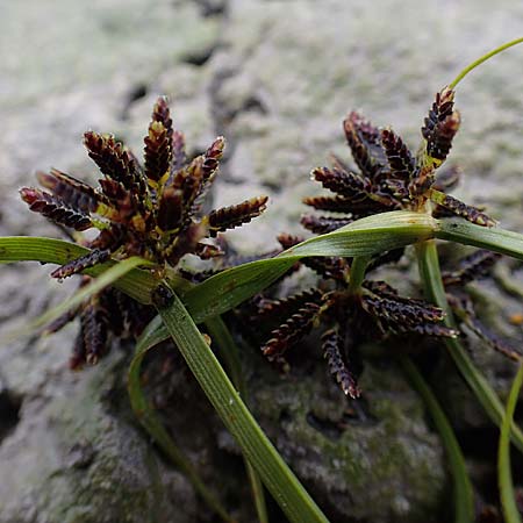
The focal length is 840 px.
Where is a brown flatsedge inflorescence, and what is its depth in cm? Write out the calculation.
Position in the image: (364, 199)
Opposite edges: (331, 373), (445, 87)
Size in pixels = sqrt((445 - 331)**2 + (373 - 87)**2) = 308 px
Physical size ~ 2.8 cm
Distance from the camera = focal length * physical size / size in pixels = 840 * 2.8 / 308 = 7.6 cm
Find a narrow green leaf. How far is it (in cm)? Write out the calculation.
Position in the image: (319, 245)
Opposite edges: (184, 301), (428, 215)
Size in pixels = sqrt((428 - 184)**2 + (301 - 215)**2) = 259 px
Physical size ~ 2.2 cm
Distance from the camera = focal length * physical size / size in pixels = 840 * 2.2 / 259 = 7.1 cm
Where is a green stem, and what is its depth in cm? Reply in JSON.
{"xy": [358, 273], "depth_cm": 7.3}
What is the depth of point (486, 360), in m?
0.081
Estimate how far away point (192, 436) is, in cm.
8.1
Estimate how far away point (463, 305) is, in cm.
8.1
